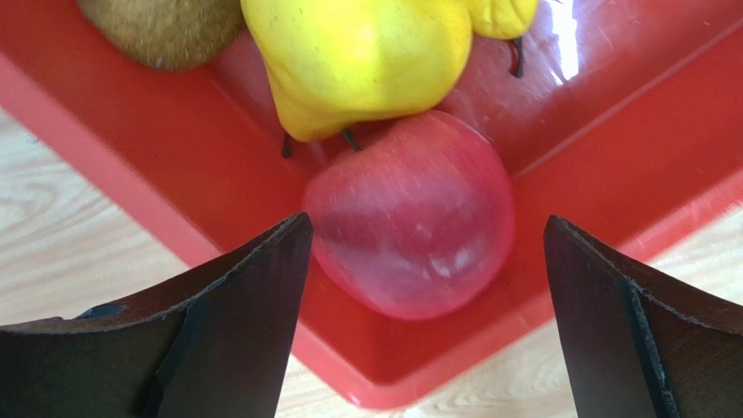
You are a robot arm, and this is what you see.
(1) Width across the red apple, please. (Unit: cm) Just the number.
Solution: 7.3
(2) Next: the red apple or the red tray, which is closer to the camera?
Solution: red apple
